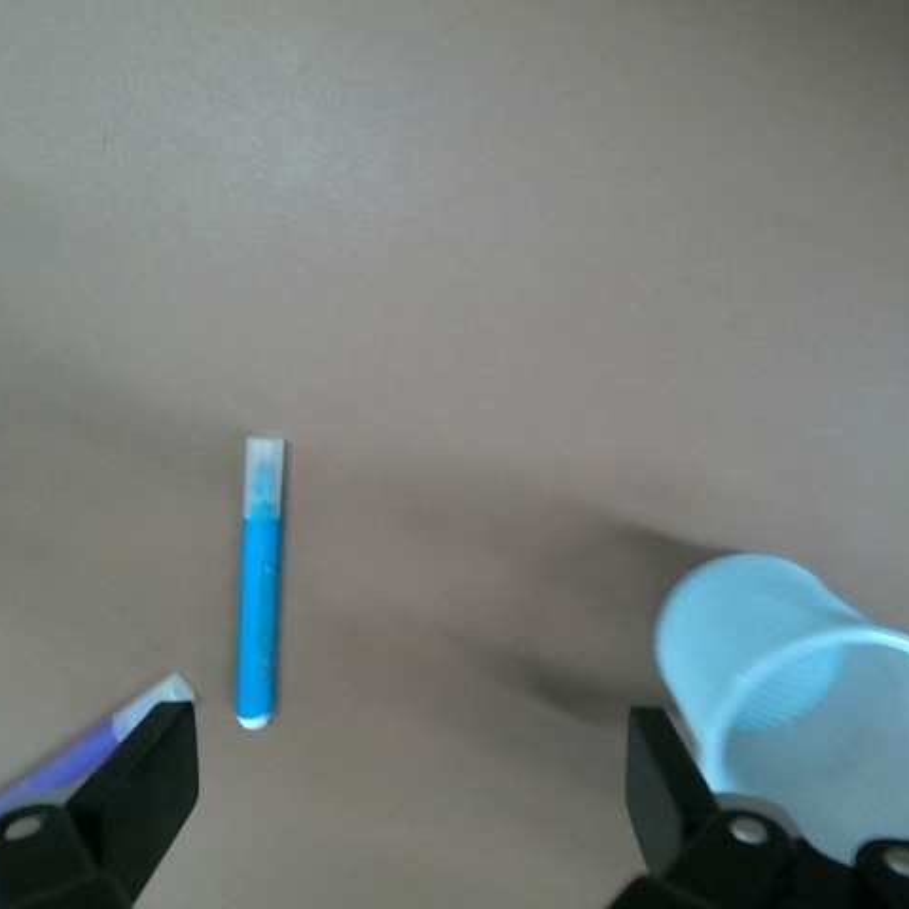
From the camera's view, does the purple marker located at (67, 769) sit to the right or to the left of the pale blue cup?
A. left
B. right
A
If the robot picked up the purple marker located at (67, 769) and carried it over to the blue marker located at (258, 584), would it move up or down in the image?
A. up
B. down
A
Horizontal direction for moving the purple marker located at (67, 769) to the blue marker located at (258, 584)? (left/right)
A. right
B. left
A
